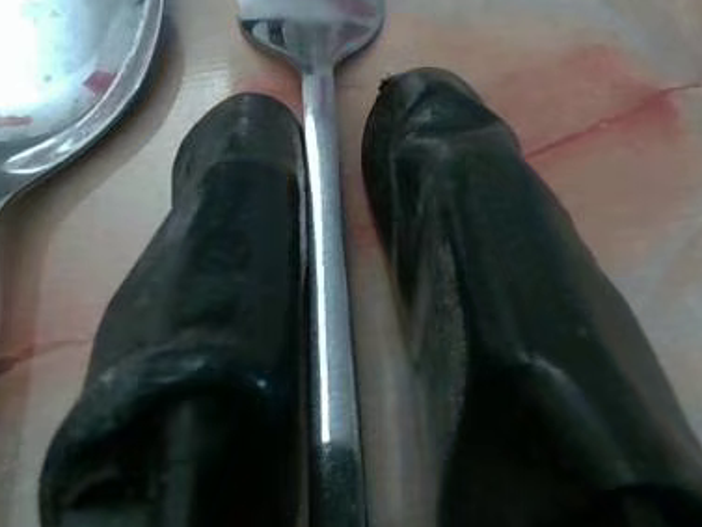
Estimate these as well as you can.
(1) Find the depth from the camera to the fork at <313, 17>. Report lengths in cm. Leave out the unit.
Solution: 12.1
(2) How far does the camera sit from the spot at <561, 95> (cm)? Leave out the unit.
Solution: 11.5
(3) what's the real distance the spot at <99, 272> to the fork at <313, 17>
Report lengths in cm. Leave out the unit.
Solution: 5.5
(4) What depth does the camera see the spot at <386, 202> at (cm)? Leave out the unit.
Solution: 9.2
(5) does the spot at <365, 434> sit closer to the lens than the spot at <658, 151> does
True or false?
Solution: True.
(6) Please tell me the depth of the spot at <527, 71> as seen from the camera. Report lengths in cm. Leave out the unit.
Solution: 11.7
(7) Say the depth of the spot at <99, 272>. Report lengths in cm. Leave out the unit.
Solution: 9.7
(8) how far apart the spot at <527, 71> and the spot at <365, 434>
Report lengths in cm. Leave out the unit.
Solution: 6.4
